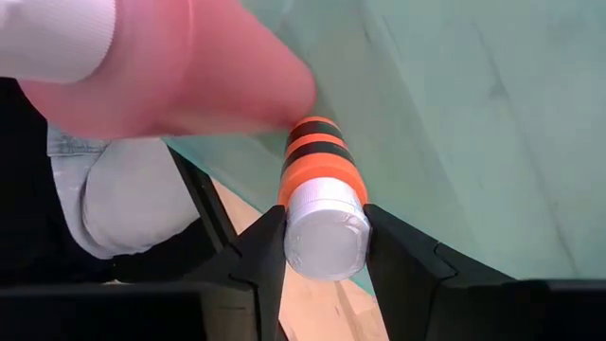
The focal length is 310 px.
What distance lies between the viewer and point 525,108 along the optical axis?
167 mm

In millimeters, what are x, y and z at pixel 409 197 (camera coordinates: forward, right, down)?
(187, 66, 17)

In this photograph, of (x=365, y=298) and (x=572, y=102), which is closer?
(x=572, y=102)

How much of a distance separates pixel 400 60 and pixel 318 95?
0.051m

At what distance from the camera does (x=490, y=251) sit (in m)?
0.180

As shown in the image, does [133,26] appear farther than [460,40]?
No

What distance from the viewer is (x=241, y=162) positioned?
209 mm

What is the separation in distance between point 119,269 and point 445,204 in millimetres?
559

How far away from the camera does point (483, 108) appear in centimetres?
17.2

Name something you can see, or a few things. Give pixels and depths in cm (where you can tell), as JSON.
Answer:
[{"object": "pink bottle", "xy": [198, 80]}, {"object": "orange-and-black striped bottle", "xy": [320, 180], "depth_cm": 10.2}]

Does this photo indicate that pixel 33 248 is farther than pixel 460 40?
Yes

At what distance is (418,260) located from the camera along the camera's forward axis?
0.067 m

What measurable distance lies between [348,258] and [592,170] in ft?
0.526

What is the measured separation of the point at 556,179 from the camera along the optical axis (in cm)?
16.8

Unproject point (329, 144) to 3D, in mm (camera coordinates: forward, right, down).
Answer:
(127, 12, -10)

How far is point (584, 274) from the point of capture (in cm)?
17.0

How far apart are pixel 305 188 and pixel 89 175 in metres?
0.391

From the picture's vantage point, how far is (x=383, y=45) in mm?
180
